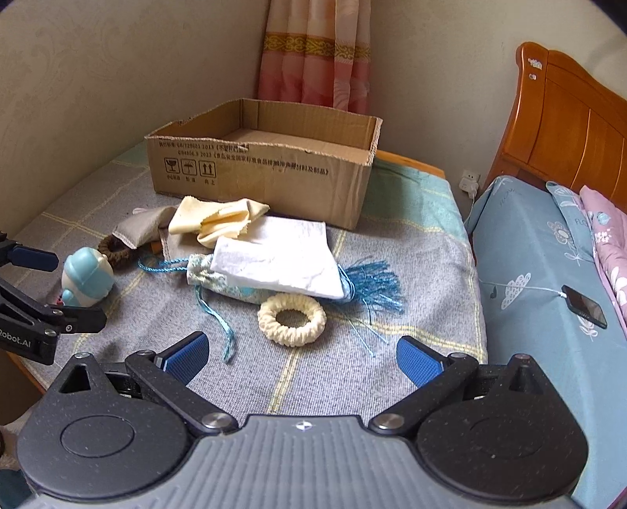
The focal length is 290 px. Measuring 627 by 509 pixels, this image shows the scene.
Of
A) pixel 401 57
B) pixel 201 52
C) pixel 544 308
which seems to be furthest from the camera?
pixel 401 57

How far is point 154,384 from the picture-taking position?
0.068 metres

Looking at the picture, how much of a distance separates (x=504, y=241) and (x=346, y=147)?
2.102 ft

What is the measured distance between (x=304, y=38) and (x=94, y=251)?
0.863m

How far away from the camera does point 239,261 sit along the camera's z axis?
0.659 ft

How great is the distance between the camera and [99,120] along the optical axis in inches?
13.94

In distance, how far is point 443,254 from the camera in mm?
285

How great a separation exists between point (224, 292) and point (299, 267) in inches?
2.38

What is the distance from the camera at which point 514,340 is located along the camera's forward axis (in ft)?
1.792

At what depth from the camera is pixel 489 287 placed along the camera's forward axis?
77.1 cm

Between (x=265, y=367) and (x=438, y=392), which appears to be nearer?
(x=438, y=392)

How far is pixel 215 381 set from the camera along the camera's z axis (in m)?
0.175

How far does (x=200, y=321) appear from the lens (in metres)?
0.206

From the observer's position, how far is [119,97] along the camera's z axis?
373 millimetres

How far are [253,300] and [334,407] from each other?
0.099 metres

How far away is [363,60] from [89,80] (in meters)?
0.847

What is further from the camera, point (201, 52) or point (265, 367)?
point (201, 52)

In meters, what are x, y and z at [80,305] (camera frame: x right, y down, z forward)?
(-0.178, 0.030, 0.180)

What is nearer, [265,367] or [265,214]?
[265,367]

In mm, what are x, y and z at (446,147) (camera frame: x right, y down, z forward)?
(637, -542, 1114)

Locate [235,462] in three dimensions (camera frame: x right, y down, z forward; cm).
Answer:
(-1.3, 3.5, 4.4)

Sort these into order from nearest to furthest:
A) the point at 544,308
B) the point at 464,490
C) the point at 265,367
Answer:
1. the point at 464,490
2. the point at 265,367
3. the point at 544,308

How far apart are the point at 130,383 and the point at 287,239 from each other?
0.197 meters
